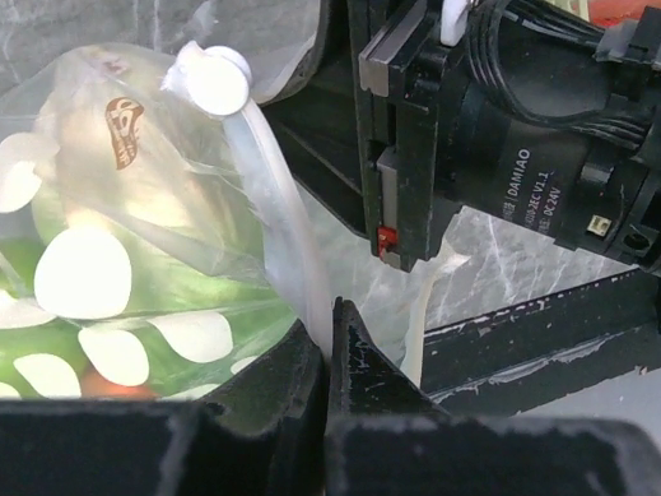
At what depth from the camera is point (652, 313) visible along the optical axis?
1.755 ft

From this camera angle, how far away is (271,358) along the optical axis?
0.327 ft

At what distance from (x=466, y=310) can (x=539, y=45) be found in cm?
36.2

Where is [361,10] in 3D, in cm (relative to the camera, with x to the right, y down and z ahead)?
(0.7, -5.4, 12.4)

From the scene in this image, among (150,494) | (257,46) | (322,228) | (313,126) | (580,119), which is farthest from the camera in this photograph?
(322,228)

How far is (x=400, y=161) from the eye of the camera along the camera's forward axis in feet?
0.463

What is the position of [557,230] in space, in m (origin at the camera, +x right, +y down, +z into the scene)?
(0.061, -0.005, 0.144)

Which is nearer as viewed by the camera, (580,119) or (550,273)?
(580,119)

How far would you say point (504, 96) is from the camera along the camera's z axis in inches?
5.00

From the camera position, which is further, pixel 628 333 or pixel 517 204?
pixel 628 333

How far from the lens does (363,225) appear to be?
7.79 inches

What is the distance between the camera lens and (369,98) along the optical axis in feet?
0.462

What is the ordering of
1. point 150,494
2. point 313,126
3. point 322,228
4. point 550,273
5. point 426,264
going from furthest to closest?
point 550,273 → point 426,264 → point 322,228 → point 313,126 → point 150,494

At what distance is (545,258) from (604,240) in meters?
0.358

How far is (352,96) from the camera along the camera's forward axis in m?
0.165

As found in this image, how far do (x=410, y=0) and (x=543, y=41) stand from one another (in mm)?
34

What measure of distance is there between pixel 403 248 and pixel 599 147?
0.066m

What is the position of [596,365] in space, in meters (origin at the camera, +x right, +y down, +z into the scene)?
(0.265, 0.116, 0.532)

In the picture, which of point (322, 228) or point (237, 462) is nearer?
point (237, 462)

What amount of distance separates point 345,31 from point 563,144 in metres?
0.061

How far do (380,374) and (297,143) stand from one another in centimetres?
12.6

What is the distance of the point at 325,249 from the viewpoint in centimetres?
41.2

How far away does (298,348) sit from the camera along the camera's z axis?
0.105m
